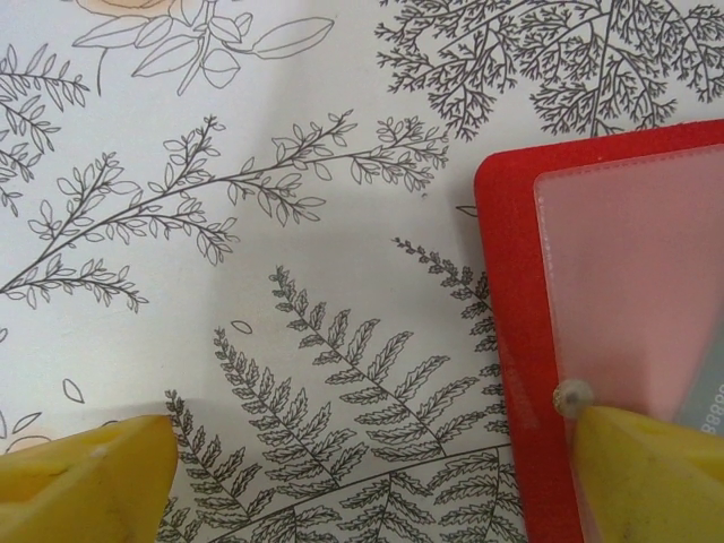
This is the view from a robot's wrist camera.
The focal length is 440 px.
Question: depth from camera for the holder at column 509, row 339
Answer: That's 3.7 inches.

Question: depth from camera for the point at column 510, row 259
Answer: That's 3.6 inches.

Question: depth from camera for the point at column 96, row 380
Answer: That's 4.0 inches.

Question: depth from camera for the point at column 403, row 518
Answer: That's 3.8 inches.

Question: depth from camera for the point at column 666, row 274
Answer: That's 3.6 inches.

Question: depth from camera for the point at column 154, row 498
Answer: That's 3.4 inches.

